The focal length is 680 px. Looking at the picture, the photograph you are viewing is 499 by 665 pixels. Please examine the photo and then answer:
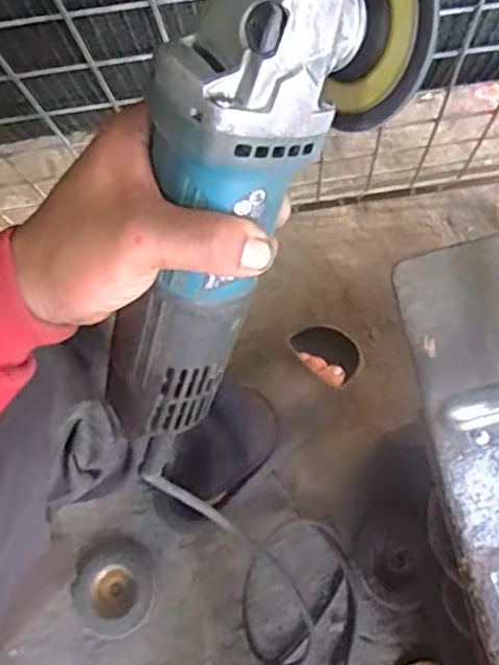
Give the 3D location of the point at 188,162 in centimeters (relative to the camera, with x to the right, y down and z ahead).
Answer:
(-2.4, -6.7, 26.2)

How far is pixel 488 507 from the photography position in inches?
17.08

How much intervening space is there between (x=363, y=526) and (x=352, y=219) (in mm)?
384

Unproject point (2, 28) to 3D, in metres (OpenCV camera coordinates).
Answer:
(-0.160, -0.197, 0.424)

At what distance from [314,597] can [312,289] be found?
0.360 meters

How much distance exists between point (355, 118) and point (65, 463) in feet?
0.931

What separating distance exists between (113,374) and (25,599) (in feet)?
1.745

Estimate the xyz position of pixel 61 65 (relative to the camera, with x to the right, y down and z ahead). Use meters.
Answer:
(-0.134, -0.191, 0.470)

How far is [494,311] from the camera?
454 mm

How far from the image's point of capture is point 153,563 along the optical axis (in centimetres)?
87.3

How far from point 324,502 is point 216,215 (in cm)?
64.2

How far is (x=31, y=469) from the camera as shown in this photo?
0.415m

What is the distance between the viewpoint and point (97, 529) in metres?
0.883

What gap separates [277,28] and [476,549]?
1.094 ft

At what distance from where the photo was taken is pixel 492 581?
0.427 meters

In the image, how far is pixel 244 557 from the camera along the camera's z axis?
2.831ft

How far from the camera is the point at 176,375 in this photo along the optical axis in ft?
1.101

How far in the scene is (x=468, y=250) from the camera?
46.2 centimetres
